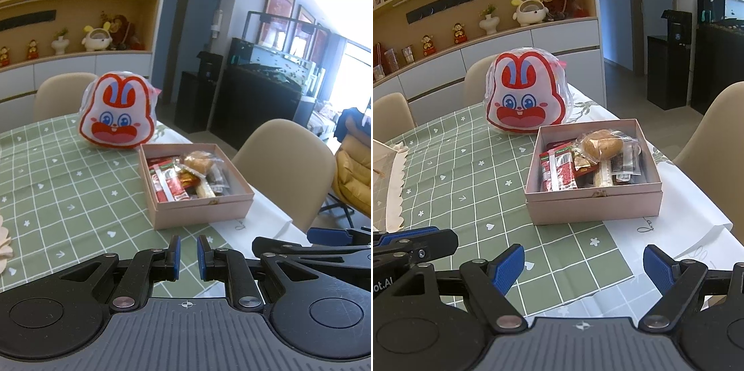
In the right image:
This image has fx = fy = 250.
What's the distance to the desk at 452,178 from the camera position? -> 0.537 meters.
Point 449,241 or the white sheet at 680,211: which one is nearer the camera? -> Point 449,241.
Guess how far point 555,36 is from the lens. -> 1.320 meters.
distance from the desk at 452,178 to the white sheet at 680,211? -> 0.471 meters.
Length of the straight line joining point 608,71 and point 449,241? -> 3.572 meters.
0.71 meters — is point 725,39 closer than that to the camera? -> No.
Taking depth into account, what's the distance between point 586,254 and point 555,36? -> 1.399 meters.
